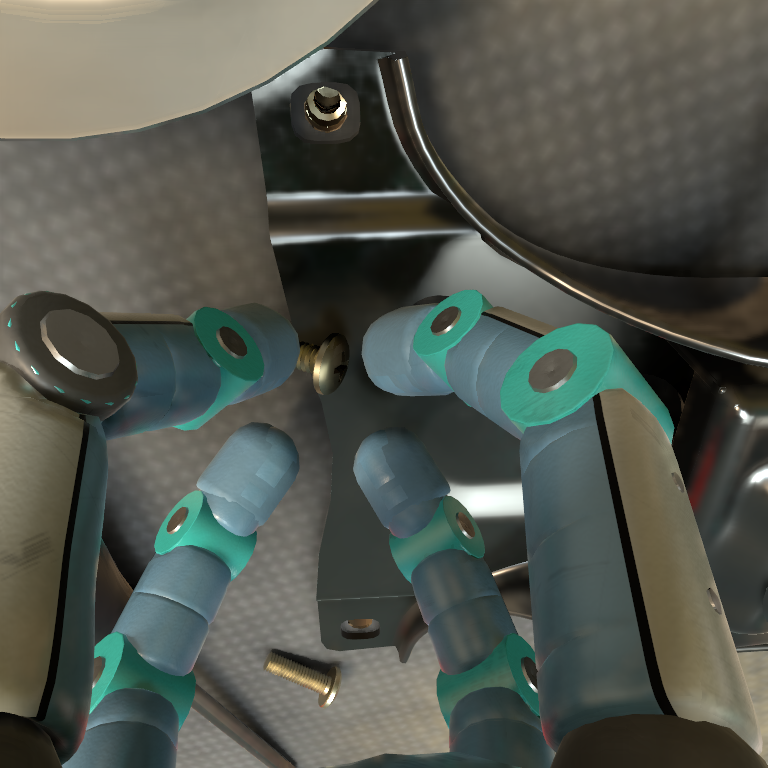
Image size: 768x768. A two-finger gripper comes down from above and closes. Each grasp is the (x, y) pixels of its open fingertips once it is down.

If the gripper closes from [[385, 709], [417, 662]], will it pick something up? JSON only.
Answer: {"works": false, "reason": "misses"}

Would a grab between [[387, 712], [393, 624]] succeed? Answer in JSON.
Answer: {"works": false, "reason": "misses"}

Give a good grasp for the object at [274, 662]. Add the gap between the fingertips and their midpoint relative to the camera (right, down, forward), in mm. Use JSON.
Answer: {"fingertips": [[293, 701], [321, 638]], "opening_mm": 37, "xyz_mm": [-25, 94, 213]}

